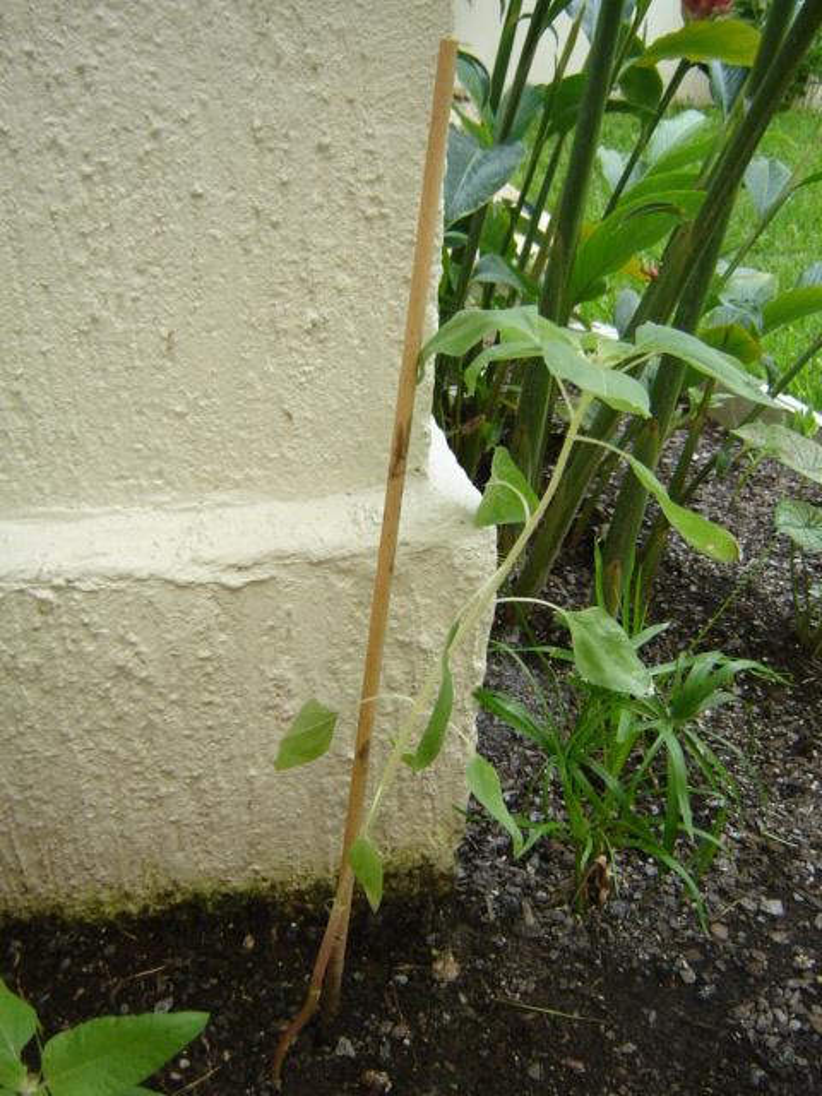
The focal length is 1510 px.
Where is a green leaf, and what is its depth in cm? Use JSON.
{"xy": [437, 713], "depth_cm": 103.4}
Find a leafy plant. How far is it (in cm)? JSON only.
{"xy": [526, 512], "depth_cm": 111.5}
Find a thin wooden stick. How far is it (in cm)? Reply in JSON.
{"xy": [382, 560], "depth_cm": 110.2}
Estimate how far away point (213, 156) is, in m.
1.14
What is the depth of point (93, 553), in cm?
125.3
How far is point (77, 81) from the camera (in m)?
1.10
